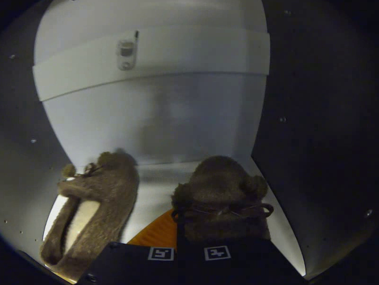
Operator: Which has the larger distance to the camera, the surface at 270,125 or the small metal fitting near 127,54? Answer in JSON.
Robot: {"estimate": "surface at 270,125"}
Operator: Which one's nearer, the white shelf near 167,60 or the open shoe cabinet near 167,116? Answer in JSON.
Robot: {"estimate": "white shelf"}
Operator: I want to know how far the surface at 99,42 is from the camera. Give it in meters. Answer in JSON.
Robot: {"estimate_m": 0.112}
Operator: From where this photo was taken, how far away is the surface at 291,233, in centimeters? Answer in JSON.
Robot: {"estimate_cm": 11.7}
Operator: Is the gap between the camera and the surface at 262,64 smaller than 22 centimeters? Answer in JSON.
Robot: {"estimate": true}
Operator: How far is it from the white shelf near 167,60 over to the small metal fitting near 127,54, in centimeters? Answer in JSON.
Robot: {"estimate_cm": 4.4}
